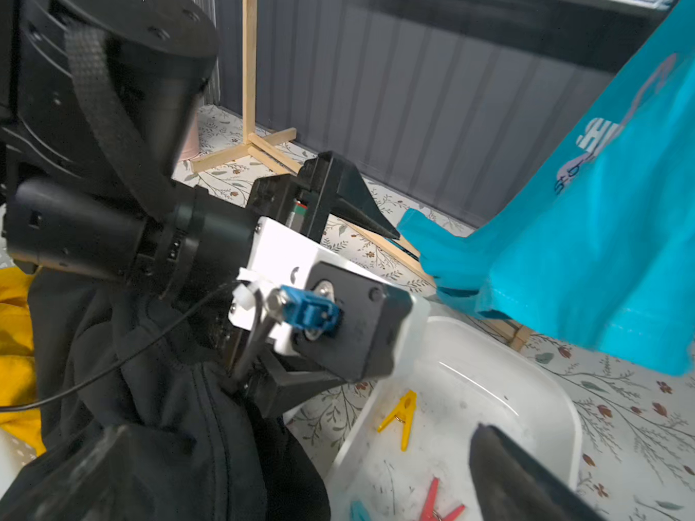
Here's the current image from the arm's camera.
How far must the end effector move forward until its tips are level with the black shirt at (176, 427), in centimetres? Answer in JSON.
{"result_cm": 7.5}

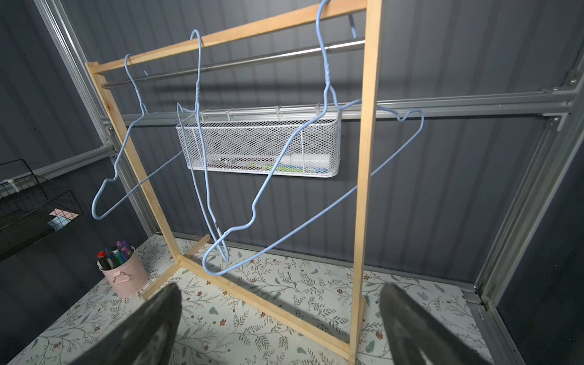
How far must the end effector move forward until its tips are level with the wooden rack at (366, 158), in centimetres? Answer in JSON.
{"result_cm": 15.1}

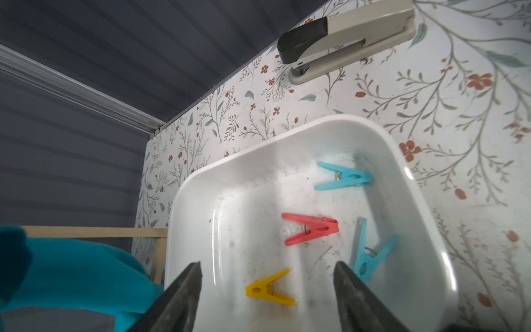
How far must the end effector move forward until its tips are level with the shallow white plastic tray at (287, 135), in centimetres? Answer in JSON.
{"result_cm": 11.2}

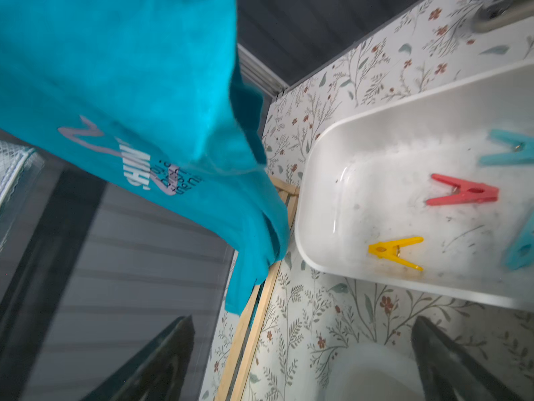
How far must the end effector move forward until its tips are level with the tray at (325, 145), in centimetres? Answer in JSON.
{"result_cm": 22.2}

